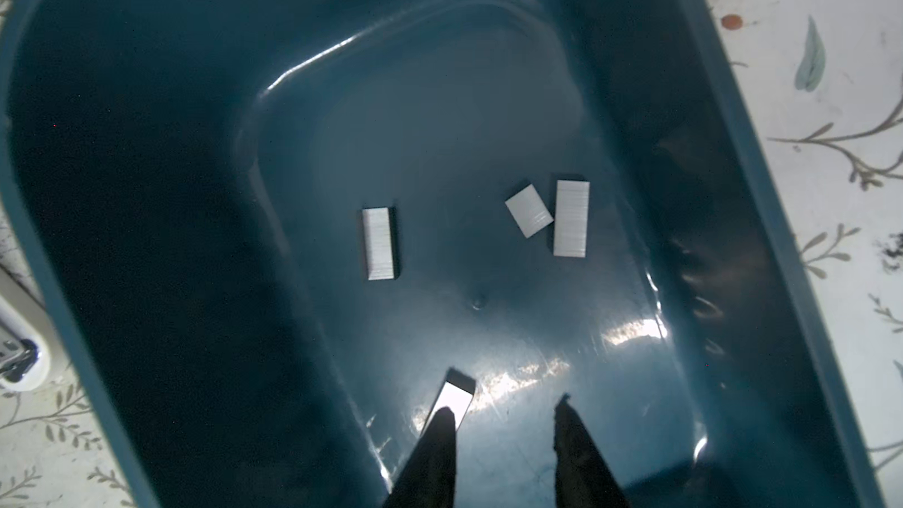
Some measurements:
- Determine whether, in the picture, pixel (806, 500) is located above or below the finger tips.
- Below
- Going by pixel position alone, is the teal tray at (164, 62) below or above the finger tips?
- Above
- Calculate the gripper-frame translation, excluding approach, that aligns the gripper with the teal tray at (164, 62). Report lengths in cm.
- Left 9.9 cm, up 7.5 cm
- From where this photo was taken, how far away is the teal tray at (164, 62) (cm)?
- 11.1 cm
